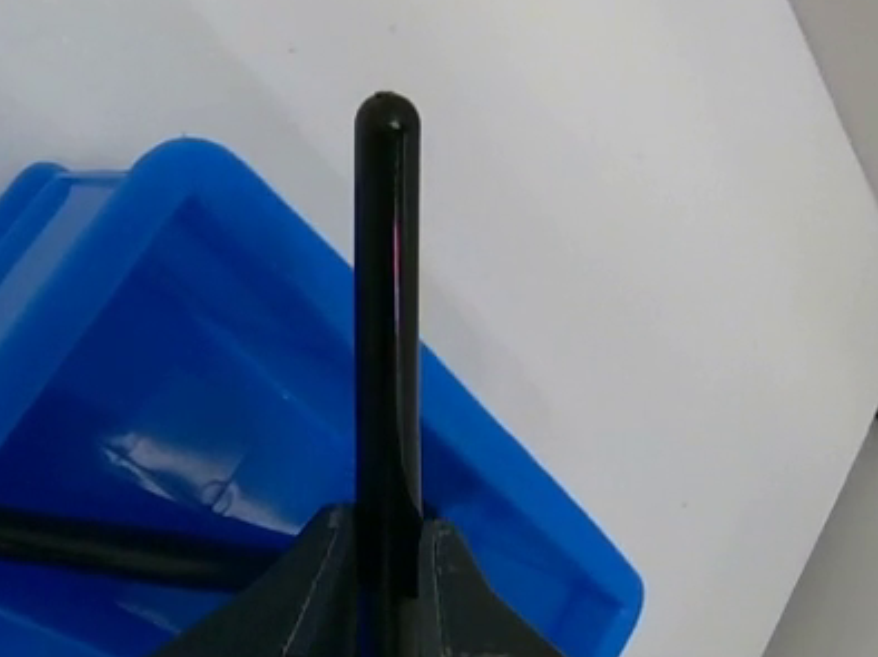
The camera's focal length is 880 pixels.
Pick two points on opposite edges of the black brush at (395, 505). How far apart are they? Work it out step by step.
True size ≈ 1.0 cm
Opposite edges: (356, 506), (421, 505)
Apparent size = √((421 - 356)² + (506 - 505)²) = 65 px
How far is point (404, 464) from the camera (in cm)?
13.7
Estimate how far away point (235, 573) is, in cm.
23.4
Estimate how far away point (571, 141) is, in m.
0.318
